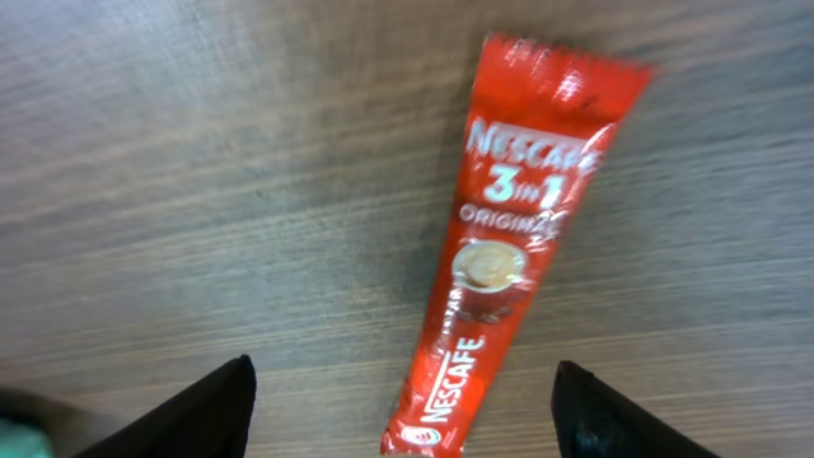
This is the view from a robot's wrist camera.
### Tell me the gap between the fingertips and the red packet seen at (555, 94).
2.8 inches

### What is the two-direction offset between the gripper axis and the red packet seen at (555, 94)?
1.2 inches right, 2.4 inches up

